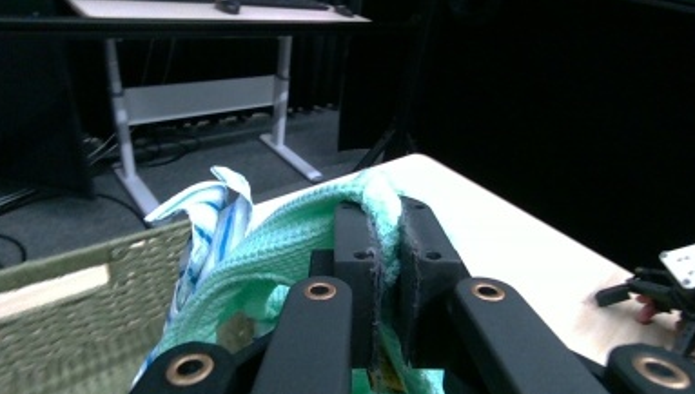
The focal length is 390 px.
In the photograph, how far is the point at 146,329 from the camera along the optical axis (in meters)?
0.38

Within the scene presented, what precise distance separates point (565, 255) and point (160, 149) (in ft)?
5.99

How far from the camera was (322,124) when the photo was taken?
8.221 feet

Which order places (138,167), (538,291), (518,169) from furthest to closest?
(138,167)
(518,169)
(538,291)

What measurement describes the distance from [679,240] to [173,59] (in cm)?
194.4

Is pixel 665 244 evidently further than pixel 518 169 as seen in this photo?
No

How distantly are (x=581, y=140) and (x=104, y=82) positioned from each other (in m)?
1.78

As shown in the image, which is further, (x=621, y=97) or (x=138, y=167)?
(x=138, y=167)

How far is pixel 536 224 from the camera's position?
2.258 feet

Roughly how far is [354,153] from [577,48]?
1.22 metres

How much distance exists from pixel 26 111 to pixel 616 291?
1572 mm

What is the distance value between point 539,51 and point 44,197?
6.263 feet

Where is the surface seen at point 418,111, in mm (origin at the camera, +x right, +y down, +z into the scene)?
(324, -391, 1812)

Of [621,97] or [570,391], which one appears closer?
[570,391]

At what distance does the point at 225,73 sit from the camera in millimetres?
1869

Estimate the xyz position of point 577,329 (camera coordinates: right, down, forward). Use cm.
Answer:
(29.2, 16.8, 49.6)

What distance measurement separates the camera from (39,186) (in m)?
1.38

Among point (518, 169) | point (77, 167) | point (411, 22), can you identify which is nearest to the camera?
point (77, 167)

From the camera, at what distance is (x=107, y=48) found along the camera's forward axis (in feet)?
4.45

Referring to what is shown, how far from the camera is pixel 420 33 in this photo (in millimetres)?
1624

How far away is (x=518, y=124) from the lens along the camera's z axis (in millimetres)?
1466

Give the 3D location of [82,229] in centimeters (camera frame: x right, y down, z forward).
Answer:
(-95.5, 11.8, 139.4)

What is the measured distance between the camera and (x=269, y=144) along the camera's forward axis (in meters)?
2.14
